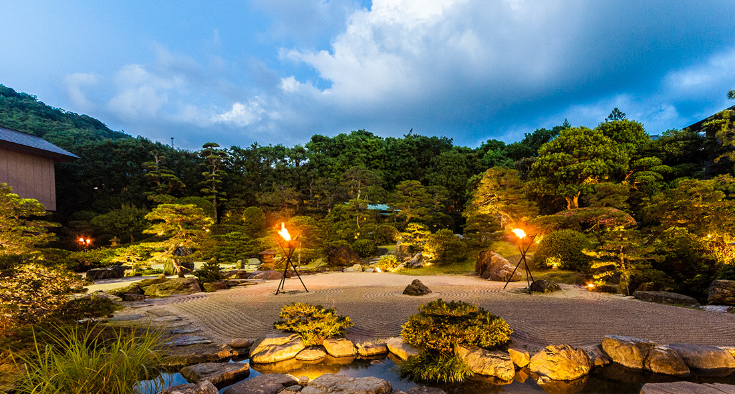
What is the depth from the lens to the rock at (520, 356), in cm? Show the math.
Opposite edges: (510, 357), (530, 357)
Real span across the line of sight ≈ 25.0 cm
Span in pixels = 530 - 510 = 20 px
Focal length ≈ 310 px
Distance from the camera = focal length · real span / span in pixels = 310 · 25.0 / 20 = 387.5 cm
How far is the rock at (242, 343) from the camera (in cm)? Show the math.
Opposite edges: (230, 342), (253, 342)
Real span across the line of sight ≈ 34.5 cm
Span in pixels = 253 - 230 = 23 px
Distance from the camera = focal length · real span / span in pixels = 310 · 34.5 / 23 = 465.0 cm
